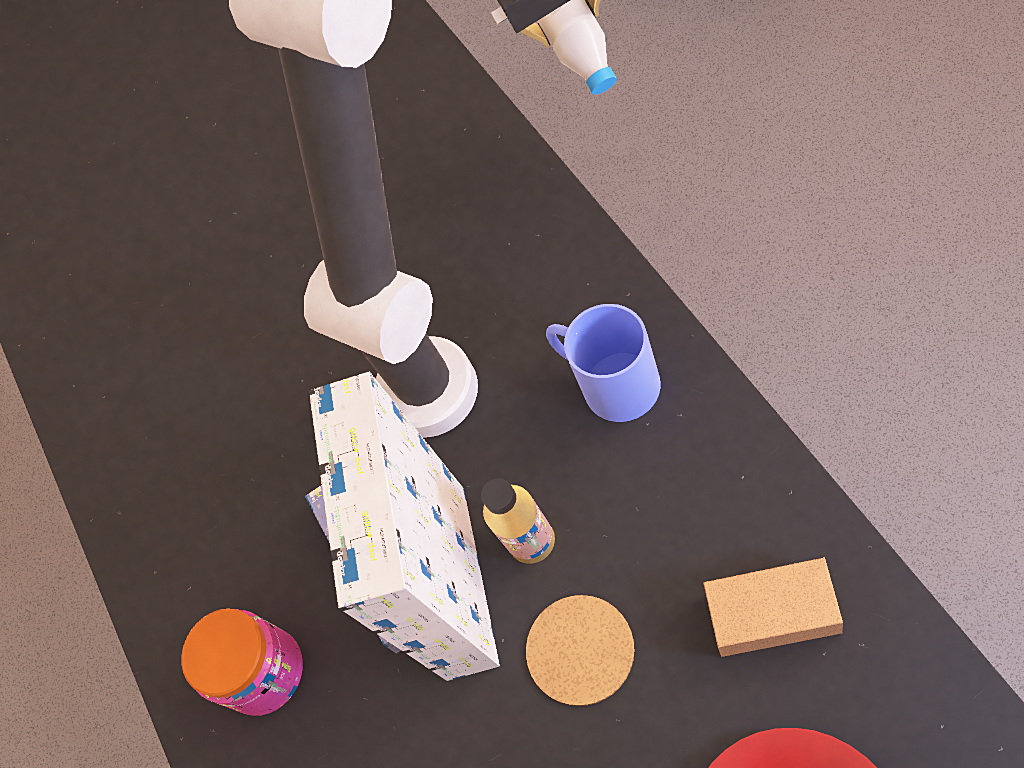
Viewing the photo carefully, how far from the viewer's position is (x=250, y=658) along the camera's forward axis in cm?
104.2

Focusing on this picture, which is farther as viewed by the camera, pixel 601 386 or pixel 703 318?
pixel 703 318

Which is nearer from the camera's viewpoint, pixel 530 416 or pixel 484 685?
pixel 484 685

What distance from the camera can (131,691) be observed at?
207.5cm

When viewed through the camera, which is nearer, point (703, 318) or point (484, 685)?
point (484, 685)

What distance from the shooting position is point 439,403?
118.1 centimetres

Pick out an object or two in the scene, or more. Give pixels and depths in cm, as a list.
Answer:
- coaster [580, 650]: 106.3 cm
- bottle [579, 43]: 117.2 cm

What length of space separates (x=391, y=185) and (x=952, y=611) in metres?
1.126

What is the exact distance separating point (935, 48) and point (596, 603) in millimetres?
1664

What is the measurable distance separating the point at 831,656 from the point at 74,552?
1693 mm

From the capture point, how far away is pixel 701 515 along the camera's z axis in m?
1.095

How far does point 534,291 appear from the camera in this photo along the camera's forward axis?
1.254 metres

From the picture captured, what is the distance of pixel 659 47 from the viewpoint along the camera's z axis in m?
2.430

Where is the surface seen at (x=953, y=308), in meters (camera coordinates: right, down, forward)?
(0.792, -0.135, 2.007)

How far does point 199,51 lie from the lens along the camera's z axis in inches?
61.30

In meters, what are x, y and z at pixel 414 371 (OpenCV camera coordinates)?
(-0.098, -0.013, 1.123)

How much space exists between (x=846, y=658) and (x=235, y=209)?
35.41 inches

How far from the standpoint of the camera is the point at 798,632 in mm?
990
